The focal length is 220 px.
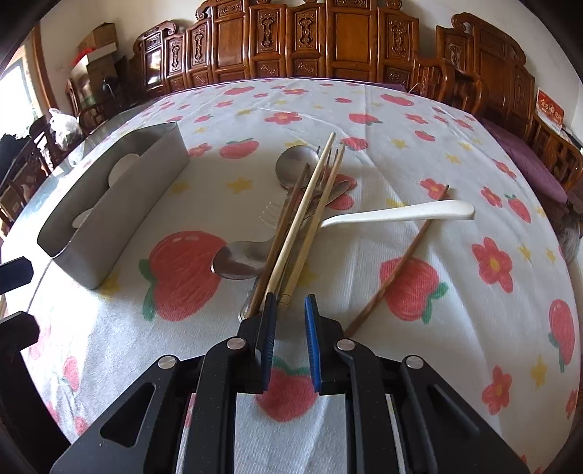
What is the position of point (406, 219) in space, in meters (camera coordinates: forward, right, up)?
(0.116, 0.067, 0.015)

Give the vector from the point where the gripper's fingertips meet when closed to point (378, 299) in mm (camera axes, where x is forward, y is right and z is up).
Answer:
(2, 54, 3)

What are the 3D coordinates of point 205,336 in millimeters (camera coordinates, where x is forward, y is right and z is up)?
(125, -53, -56)

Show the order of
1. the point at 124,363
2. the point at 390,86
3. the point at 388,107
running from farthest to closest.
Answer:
the point at 390,86
the point at 388,107
the point at 124,363

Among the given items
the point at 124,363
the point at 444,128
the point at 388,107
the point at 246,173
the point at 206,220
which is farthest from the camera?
the point at 388,107

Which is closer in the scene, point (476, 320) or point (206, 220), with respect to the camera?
point (476, 320)

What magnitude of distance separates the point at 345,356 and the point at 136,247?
19.5 centimetres

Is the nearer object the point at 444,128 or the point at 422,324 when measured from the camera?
the point at 422,324

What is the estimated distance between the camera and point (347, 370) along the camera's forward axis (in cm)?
7.0

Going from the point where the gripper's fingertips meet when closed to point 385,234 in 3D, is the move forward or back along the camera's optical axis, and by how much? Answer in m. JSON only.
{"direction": "forward", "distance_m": 0.034}

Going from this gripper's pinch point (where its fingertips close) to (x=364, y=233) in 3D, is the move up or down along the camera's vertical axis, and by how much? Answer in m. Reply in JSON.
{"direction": "up", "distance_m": 0.046}

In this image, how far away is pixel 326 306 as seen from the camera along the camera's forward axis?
0.437ft

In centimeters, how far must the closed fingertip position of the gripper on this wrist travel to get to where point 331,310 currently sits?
2.4

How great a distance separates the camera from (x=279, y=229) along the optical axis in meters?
0.159

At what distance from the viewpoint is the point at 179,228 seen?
0.181 m

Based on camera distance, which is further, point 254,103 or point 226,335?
point 254,103

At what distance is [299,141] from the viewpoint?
25.5 cm

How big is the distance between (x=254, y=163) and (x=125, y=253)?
6.41 inches

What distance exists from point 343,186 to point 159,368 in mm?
193

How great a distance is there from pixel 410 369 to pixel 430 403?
17 millimetres

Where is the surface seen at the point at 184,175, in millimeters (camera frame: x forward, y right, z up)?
(231, -123, 81)

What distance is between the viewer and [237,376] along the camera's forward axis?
67 mm

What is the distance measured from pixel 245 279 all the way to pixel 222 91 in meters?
0.568

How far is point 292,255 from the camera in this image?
0.154 m

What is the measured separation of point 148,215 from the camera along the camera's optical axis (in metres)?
0.197

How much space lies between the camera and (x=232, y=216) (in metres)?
0.184

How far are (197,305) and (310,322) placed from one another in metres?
0.082
